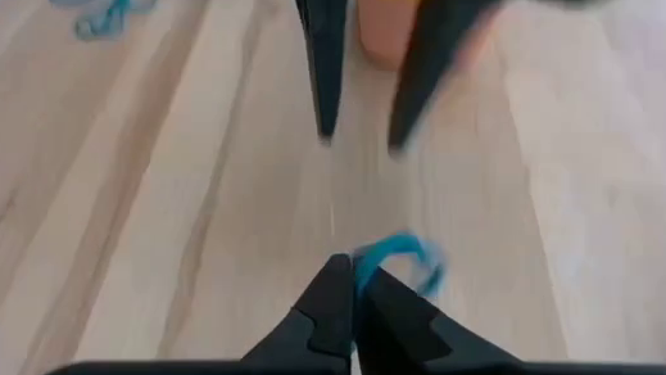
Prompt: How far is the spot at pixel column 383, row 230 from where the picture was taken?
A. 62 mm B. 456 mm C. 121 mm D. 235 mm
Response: D.

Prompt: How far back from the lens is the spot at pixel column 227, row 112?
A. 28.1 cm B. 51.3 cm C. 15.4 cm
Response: A.

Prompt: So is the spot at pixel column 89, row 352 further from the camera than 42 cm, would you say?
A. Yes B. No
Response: B.

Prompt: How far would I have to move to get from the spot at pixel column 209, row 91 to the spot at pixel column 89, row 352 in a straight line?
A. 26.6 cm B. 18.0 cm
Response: B.

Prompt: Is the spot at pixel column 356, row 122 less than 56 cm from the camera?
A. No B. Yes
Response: B.

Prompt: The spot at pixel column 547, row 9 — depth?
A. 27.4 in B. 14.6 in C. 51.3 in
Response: B.

